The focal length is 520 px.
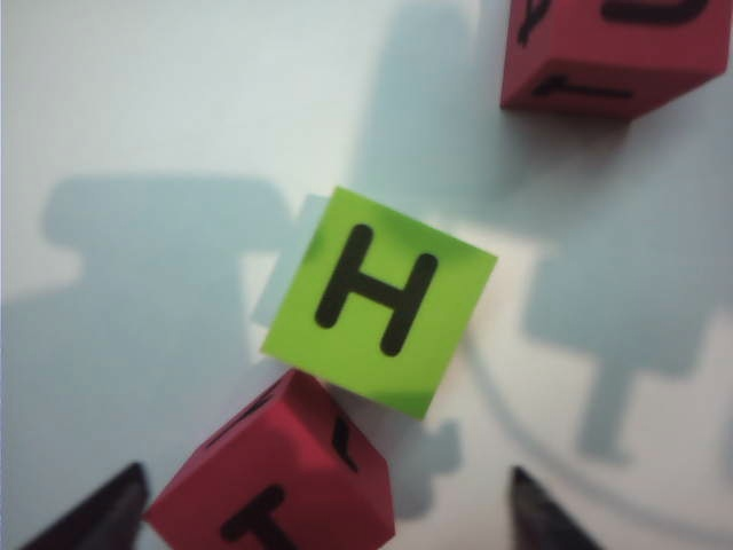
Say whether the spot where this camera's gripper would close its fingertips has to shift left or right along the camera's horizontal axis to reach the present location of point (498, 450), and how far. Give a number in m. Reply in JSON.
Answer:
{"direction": "right", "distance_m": 0.056}

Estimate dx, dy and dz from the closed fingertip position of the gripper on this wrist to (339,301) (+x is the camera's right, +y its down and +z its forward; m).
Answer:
(-0.001, -0.031, 0.049)

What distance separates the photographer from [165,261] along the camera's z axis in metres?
0.192

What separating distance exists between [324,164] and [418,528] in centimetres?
14.2

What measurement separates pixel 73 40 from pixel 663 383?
25.2cm

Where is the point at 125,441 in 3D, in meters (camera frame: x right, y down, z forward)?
(-0.093, 0.061, 0.193)

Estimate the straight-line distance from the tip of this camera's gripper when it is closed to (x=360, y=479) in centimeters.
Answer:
6.1

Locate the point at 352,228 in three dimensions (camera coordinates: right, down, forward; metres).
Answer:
(-0.007, -0.013, 0.143)

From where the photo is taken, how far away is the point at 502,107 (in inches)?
7.50

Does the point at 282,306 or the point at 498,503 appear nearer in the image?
the point at 282,306

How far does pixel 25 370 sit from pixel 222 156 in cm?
10.7

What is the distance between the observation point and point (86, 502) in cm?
8.2

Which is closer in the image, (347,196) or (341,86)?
(347,196)

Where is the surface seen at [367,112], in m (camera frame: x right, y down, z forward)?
(-0.003, -0.060, 0.192)

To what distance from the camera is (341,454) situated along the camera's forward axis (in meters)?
0.155

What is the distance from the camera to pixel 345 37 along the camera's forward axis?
19.1cm

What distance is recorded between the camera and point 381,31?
0.628ft

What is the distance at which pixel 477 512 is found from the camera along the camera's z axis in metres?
0.199

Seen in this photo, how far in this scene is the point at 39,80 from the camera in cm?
18.8

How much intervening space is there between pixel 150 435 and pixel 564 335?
15.9 centimetres

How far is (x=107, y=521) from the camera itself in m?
0.082

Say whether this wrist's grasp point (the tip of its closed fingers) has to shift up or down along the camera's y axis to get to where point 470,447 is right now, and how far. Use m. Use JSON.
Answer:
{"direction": "down", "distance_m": 0.027}

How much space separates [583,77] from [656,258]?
0.081 meters

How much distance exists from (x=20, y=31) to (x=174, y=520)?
0.583 ft

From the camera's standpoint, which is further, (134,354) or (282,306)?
(134,354)
